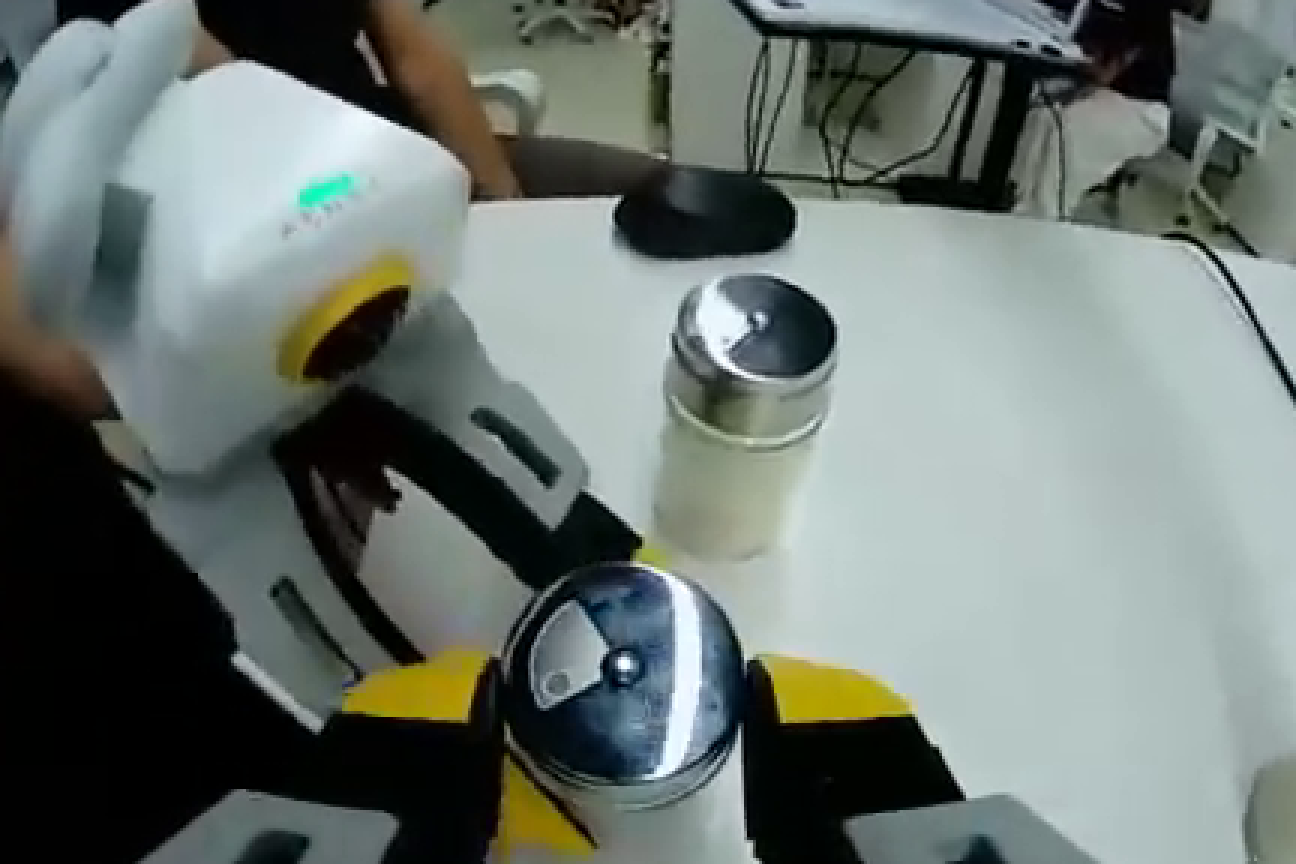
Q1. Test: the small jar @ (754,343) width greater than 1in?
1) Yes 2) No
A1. 1

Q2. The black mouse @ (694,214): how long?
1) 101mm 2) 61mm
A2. 1

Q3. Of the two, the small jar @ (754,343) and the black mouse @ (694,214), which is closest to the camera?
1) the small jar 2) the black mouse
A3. 1

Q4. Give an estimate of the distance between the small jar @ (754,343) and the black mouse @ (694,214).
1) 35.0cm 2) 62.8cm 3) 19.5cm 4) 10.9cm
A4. 3

